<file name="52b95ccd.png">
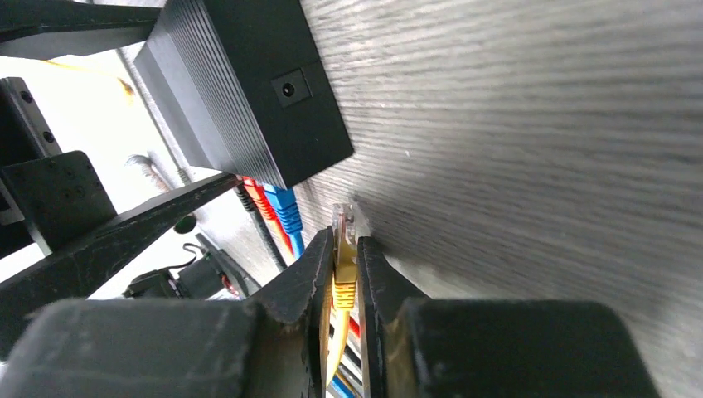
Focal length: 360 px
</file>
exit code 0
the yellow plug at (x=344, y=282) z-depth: 13.7 cm
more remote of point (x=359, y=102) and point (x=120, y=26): Point (x=120, y=26)
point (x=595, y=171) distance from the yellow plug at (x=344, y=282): 9.4 cm
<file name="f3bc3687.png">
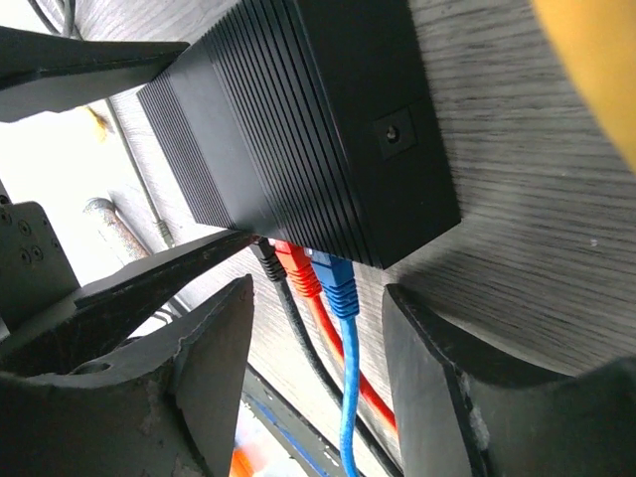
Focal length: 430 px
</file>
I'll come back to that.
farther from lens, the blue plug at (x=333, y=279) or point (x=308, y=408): Point (x=308, y=408)
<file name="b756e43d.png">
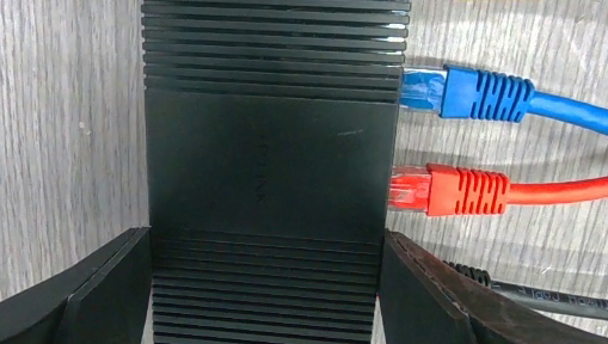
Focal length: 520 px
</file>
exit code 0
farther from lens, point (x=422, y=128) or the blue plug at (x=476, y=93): Point (x=422, y=128)
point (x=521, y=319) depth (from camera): 8.4 cm
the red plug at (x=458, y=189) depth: 14.2 cm
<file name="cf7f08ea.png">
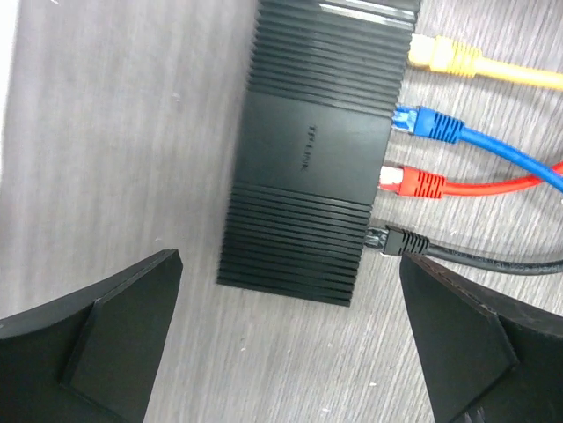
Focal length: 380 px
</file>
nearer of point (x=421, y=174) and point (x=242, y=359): Point (x=421, y=174)
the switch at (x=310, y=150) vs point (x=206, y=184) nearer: The switch at (x=310, y=150)
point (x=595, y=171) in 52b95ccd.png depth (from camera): 6.6 cm
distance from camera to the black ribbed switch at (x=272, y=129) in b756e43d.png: 12.7 cm
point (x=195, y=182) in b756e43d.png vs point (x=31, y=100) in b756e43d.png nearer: Point (x=195, y=182) in b756e43d.png
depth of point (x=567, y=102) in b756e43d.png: 13.3 cm
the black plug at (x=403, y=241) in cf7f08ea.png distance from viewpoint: 18.2 cm
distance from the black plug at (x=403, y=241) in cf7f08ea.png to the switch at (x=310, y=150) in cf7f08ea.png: 6.5 cm
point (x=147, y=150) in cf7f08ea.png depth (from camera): 19.2 cm
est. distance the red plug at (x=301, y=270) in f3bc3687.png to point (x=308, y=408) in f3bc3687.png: 19.3 cm
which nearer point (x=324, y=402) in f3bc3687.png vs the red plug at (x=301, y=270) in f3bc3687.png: The red plug at (x=301, y=270) in f3bc3687.png
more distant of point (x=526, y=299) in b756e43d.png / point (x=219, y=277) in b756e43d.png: Point (x=526, y=299) in b756e43d.png
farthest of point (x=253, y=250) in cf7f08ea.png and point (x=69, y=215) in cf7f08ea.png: Point (x=69, y=215) in cf7f08ea.png
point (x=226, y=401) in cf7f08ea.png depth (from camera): 22.3 cm
